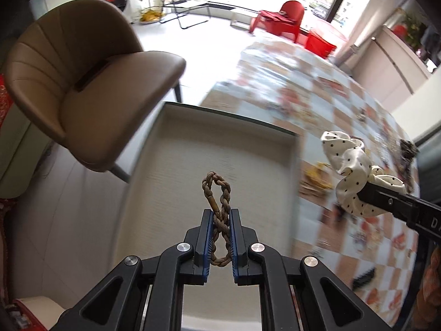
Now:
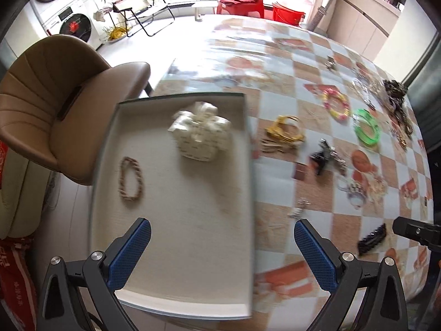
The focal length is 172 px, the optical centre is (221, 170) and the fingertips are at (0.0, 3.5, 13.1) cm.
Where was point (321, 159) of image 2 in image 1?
[343, 209]
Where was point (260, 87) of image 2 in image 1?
[305, 127]
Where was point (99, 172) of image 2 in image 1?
[134, 174]
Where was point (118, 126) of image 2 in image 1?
[159, 126]
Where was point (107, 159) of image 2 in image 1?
[145, 160]
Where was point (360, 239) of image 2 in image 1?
[355, 277]
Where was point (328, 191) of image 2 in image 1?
[341, 235]
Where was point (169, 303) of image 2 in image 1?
[191, 319]
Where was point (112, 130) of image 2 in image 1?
[154, 129]
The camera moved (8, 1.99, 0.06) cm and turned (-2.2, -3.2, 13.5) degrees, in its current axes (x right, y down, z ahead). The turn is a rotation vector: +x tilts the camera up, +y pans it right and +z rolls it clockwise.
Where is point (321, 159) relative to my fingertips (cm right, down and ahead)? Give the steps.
Same point in image 1: (343, 209)
Lens distortion: too large to triangulate
Depth by eye ≈ 21.9 cm
Right of the camera ≈ 14.4 cm
Down from the camera ≈ -1.5 cm
Offset = (right, down, depth) − fingertips = (14.4, -1.5, 21.9) − (0.0, 3.5, 13.1) = (14.4, -5.0, 8.8) cm
Between the fingers? no
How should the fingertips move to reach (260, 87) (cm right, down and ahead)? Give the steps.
Same point in image 1: (305, 127)
Lens distortion: too large to triangulate
Depth by eye ≈ 27.7 cm
Right of the camera ≈ 7.0 cm
Down from the camera ≈ -14.9 cm
Offset = (right, down, depth) − fingertips = (7.0, -14.9, 27.7) − (0.0, 3.5, 13.1) = (7.0, -18.4, 14.6) cm
Between the fingers? no
